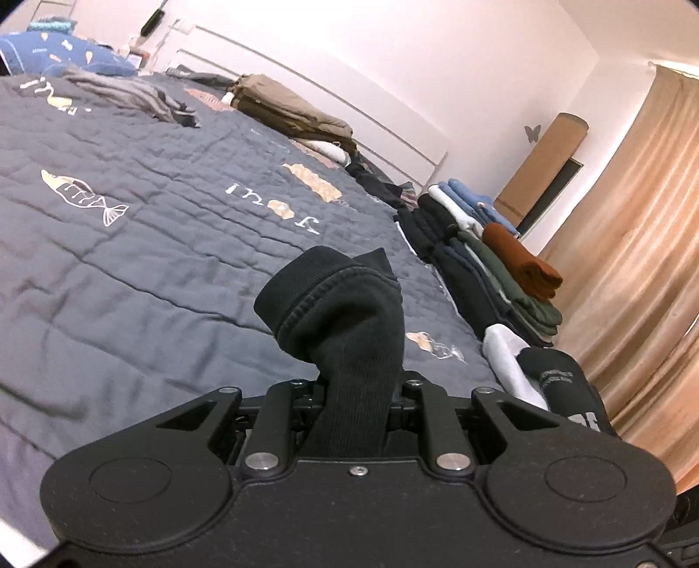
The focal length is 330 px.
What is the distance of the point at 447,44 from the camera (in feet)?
5.025

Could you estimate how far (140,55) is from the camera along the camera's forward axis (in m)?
1.176

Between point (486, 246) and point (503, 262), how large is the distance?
3.15 inches

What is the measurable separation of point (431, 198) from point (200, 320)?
3.176 ft

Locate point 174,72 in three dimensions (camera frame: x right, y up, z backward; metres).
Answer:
(-0.919, 1.069, -1.156)

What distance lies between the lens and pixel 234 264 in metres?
0.378

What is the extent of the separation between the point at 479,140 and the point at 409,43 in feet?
2.599

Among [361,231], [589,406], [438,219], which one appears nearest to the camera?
[589,406]

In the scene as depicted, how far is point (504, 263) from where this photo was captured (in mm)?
738

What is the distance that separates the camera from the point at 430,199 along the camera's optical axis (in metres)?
1.109

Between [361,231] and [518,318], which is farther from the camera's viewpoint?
[361,231]

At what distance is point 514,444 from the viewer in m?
0.062

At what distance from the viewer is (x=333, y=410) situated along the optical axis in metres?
0.100

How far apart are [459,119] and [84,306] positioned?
2.129 meters

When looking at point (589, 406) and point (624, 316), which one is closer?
point (589, 406)

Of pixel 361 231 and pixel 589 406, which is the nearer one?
pixel 589 406

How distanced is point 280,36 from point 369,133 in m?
0.773

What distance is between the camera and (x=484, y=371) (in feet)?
1.835

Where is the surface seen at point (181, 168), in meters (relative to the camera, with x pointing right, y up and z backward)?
(-0.307, 0.208, -0.476)

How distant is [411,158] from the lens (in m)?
1.864

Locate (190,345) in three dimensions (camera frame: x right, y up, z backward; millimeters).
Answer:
(-143, -47, -246)

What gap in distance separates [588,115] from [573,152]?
0.402 m

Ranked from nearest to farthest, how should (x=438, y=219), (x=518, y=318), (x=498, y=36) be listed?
(x=518, y=318), (x=438, y=219), (x=498, y=36)
